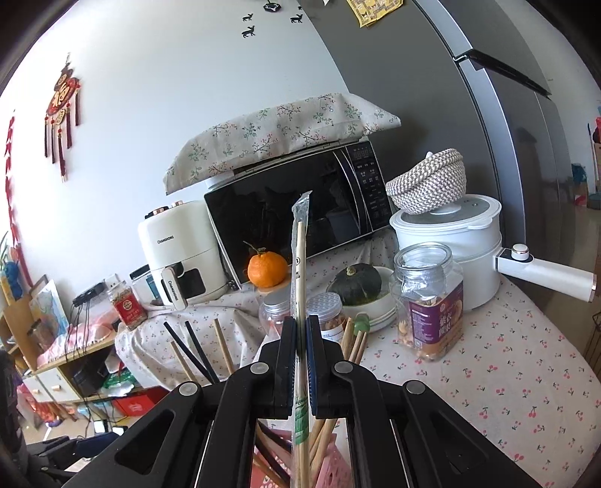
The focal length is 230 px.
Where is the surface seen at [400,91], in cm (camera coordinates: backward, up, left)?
(-51.4, 52.4, -30.2)

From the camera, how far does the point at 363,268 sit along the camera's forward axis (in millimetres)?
463

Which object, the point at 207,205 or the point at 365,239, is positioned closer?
the point at 207,205

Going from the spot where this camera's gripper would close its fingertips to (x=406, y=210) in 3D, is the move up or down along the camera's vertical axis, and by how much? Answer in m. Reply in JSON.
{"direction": "up", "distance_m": 0.144}

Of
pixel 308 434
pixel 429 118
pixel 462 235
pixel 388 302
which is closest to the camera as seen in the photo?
pixel 308 434

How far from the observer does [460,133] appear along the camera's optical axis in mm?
419

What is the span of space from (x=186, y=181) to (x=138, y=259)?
59.7 centimetres

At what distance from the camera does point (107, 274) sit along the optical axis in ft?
2.60

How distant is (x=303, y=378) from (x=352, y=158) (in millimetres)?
576

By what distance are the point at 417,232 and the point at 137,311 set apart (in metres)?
0.82

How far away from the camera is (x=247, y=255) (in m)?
0.58

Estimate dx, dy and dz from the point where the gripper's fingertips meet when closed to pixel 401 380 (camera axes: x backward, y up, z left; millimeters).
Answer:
(-178, -148, -155)

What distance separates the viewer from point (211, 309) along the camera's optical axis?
1.952ft

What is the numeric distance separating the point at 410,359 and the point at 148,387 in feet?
2.71

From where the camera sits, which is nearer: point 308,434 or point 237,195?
point 308,434

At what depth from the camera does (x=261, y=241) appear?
22.77 inches

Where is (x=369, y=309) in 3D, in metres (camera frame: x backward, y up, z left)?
(-0.404, -0.084, -0.123)

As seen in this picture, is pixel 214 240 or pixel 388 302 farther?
pixel 214 240

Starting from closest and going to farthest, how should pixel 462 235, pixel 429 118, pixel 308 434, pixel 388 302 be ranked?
pixel 308 434
pixel 462 235
pixel 388 302
pixel 429 118

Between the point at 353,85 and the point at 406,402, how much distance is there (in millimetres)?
1005

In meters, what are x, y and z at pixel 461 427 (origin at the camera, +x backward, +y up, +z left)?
(-0.043, -0.049, -0.048)

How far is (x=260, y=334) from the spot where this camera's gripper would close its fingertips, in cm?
52.7

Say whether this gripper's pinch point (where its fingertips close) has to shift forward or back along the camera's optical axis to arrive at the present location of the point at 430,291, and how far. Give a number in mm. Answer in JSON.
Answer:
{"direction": "forward", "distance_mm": 151}

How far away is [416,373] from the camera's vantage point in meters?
0.31

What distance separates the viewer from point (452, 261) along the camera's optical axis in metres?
0.27

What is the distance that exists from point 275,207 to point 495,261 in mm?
500

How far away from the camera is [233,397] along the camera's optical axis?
0.06m
